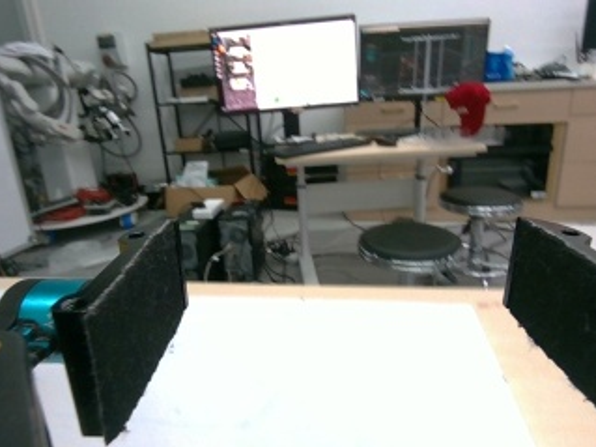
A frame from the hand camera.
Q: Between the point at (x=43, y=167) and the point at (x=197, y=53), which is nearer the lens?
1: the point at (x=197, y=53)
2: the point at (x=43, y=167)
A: 2
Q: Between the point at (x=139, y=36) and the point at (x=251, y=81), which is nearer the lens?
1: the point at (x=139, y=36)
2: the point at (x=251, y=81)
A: 2
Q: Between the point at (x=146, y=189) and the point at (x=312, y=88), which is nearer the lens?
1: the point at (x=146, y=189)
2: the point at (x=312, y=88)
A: 2
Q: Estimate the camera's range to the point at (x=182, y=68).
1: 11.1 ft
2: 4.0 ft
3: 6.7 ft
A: 1
